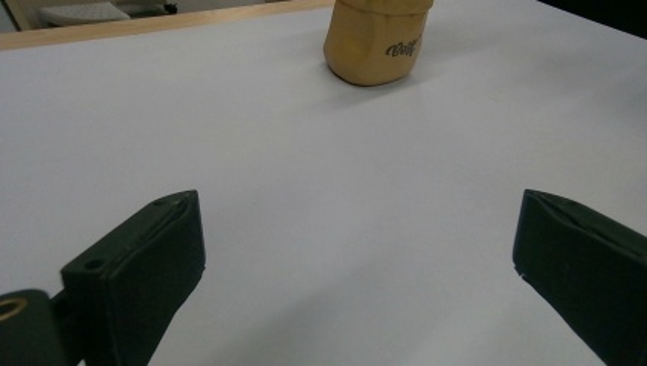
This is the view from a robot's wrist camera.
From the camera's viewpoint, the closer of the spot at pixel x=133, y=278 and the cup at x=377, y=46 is the spot at pixel x=133, y=278.
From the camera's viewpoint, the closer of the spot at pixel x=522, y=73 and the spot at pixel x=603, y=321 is the spot at pixel x=603, y=321.
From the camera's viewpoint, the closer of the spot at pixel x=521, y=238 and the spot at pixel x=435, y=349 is the spot at pixel x=521, y=238.
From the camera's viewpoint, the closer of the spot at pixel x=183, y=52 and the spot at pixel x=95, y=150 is the spot at pixel x=95, y=150.
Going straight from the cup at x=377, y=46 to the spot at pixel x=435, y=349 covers 21 centimetres.
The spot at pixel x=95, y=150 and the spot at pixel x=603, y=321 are 24 centimetres apart.
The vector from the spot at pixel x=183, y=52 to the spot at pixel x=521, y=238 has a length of 31 centimetres.
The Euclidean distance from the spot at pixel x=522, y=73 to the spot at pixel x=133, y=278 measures 39 centimetres.
